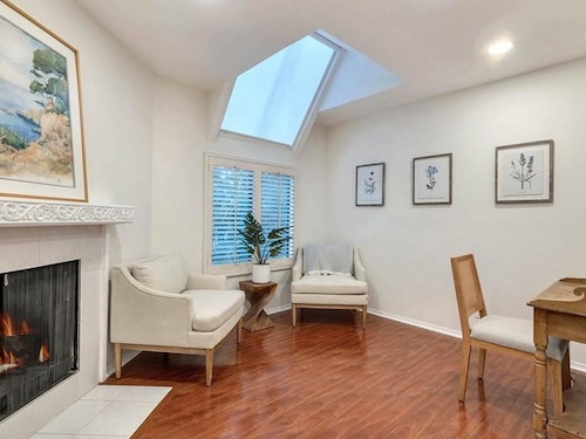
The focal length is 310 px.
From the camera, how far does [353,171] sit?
4.30 metres

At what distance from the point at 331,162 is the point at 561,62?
2715 mm

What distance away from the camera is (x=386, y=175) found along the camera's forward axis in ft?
12.8

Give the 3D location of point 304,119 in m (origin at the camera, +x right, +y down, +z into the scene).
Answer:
(0.15, -1.31, 4.06)

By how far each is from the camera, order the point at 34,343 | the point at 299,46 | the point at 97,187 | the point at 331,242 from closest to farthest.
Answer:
the point at 34,343
the point at 97,187
the point at 299,46
the point at 331,242

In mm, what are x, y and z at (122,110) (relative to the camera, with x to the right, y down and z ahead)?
(-1381, -889, 2565)

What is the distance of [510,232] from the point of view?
2.88 metres

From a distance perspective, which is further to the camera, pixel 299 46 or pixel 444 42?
pixel 299 46

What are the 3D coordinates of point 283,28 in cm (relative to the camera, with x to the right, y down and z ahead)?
(-7, -139, 224)

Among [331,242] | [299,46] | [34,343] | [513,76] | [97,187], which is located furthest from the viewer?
[331,242]

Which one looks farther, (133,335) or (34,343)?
(133,335)

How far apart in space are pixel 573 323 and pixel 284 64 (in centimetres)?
356

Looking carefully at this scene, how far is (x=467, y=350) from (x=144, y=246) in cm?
279

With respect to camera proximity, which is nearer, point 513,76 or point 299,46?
point 513,76

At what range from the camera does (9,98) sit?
5.11 feet

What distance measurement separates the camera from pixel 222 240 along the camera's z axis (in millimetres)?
3611

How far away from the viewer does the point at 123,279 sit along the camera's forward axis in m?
2.36

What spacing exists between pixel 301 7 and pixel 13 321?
2.48 m

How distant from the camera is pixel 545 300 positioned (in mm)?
1568

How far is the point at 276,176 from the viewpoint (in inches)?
163

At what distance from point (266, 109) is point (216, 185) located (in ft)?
3.86

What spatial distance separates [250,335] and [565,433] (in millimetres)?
2510

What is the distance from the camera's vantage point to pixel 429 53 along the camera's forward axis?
2.55 metres
